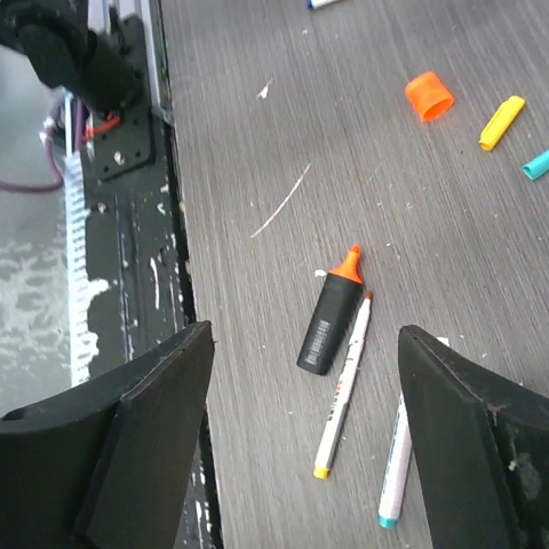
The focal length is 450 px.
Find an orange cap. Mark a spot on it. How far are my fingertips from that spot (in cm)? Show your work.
Where the fingertips would meet: pixel (304, 333), depth ≈ 14.9 cm
Orange cap: pixel (427, 94), depth ≈ 34.2 cm
Forward = object depth - fingertip depth = 34.2 - 14.9 = 19.3 cm
Right of the fingertips ≈ 9.1 cm
Down from the fingertips ≈ -16.0 cm
Straight-line distance = √(forward² + right² + down²) = √(19.3² + 9.1² + (-16.0)²) = 26.7 cm
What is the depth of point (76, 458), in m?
0.064
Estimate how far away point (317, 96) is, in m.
0.396
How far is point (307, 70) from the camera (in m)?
0.407
